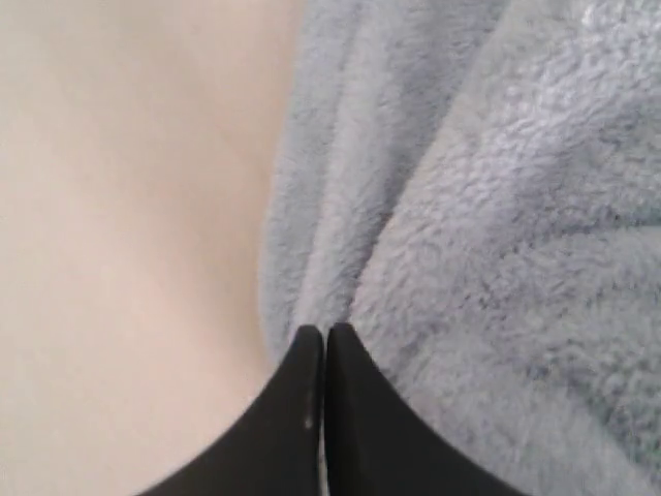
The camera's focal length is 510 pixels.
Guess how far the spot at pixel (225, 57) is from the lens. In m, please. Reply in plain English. Estimated at 0.164 m.
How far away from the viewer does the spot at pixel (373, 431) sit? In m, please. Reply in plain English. Somewhere near 0.074 m.
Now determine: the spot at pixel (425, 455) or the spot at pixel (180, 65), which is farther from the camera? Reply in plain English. The spot at pixel (180, 65) is deeper.
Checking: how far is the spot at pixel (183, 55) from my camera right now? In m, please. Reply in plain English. It's 0.166 m away.
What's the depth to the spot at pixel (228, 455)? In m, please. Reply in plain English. About 0.067 m.
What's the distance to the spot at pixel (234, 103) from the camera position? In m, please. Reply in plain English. That's 0.164 m.
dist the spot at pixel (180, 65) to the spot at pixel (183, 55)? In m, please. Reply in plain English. 0.003 m
